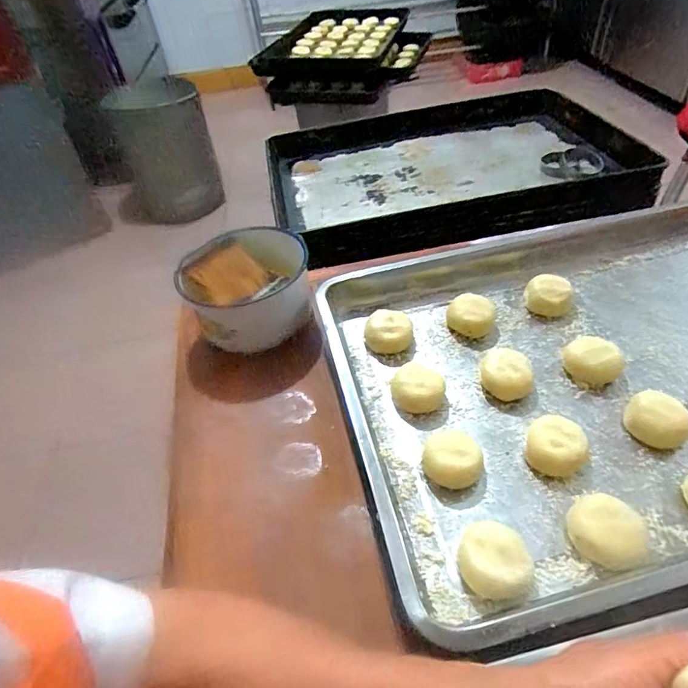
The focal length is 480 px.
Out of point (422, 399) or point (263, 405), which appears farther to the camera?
point (263, 405)

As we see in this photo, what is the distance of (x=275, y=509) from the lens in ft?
1.393

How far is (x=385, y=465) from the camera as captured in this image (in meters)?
0.431

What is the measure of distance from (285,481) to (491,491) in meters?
0.183

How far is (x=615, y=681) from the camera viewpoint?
0.201 meters

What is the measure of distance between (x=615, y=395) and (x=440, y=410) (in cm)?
17.2

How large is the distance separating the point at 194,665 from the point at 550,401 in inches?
14.74

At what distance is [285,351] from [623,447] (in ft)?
1.146

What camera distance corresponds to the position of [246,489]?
1.458 feet

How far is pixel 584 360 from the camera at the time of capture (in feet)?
1.577

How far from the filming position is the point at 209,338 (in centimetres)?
53.7

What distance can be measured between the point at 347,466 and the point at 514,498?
148 mm

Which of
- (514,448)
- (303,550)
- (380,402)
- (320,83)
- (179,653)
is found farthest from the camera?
(320,83)

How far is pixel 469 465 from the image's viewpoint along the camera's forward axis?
404 millimetres

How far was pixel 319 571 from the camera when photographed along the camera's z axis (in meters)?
0.385

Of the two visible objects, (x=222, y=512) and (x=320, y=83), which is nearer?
(x=222, y=512)

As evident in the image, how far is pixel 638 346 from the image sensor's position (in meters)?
0.512

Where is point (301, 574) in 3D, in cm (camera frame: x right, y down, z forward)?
(-3.3, 18.4, 38.5)

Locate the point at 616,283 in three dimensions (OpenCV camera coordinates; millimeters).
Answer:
(322, -71, 557)

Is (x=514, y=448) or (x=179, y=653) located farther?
(x=514, y=448)

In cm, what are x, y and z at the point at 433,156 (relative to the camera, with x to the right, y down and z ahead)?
(17.4, -36.2, 92.1)

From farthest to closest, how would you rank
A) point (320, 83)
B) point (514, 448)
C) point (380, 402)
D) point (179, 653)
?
1. point (320, 83)
2. point (380, 402)
3. point (514, 448)
4. point (179, 653)

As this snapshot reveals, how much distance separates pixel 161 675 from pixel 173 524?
0.203 meters
